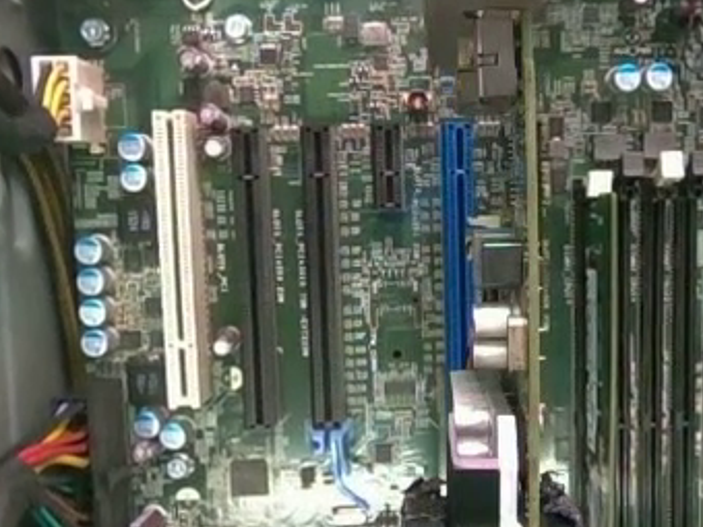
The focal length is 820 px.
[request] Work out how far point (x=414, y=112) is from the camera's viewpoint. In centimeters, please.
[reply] Roughly 24.3cm from the viewpoint.
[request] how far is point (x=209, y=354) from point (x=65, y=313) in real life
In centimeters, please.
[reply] Best guess: 4.4cm.
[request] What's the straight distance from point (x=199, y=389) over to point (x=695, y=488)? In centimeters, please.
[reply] They're about 15.6cm apart.
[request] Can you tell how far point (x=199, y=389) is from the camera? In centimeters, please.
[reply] 24.2cm, roughly.
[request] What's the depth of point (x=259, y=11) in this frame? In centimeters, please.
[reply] Depth: 24.5cm.
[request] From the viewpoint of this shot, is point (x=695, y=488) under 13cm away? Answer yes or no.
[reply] No.
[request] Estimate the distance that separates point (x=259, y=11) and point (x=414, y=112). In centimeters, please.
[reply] Just about 5.4cm.
